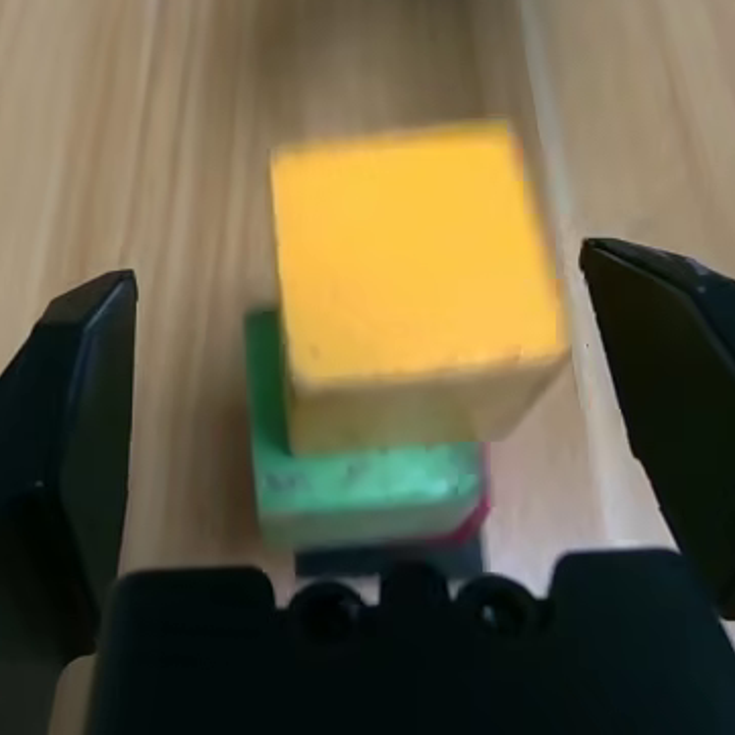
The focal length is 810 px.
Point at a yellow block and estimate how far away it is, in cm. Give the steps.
Position in the image: (418, 281)
Opposite edges: (281, 298), (555, 275)
Span in pixels = sqrt((555 - 281)^2 + (298 - 275)^2) = 275 px
Actual span ≈ 4.2 cm
Depth = focal length * actual span / span in pixels = 810 * 4.2 / 275 = 12.4 cm
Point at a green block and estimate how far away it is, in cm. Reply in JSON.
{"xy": [410, 491], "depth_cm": 15.0}
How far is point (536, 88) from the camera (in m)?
0.277
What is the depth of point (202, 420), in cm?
22.8
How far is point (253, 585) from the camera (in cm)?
6.3
